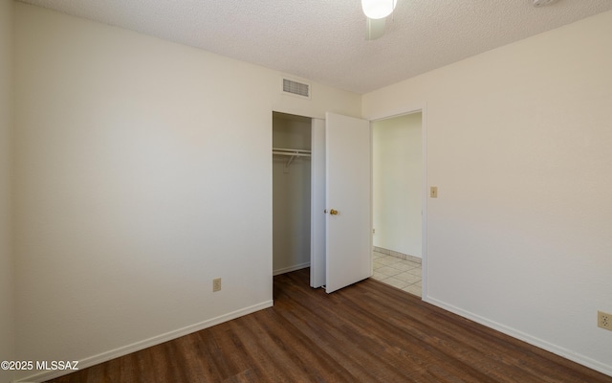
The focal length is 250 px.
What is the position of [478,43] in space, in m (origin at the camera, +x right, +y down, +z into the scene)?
(1.44, -1.23, 2.12)

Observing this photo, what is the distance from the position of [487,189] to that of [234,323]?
8.59ft

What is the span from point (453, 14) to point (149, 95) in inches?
90.5

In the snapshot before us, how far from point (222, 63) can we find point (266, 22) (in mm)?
706

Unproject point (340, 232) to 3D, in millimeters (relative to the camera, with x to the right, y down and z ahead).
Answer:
(418, 486, 3033)

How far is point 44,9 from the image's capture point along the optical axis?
1665 mm

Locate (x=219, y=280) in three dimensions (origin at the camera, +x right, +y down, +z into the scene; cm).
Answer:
(-81, 82, 236)

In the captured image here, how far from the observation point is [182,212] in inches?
85.1

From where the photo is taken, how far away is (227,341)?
2.09m

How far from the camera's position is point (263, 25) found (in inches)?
73.2

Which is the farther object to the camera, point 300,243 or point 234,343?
point 300,243

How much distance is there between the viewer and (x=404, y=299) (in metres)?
2.82

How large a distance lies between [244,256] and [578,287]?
2670mm

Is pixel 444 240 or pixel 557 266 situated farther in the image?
pixel 444 240

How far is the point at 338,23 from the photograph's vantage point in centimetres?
182

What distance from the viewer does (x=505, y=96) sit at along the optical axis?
2.17 meters

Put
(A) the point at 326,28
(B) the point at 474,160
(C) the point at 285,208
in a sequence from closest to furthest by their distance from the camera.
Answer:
(A) the point at 326,28 < (B) the point at 474,160 < (C) the point at 285,208

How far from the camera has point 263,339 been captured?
212 cm

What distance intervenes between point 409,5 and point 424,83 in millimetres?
1260

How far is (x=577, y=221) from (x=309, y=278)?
8.84 feet

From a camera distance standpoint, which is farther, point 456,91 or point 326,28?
point 456,91

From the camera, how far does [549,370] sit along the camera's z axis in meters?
1.77

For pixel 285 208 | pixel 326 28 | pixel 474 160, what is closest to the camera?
pixel 326 28
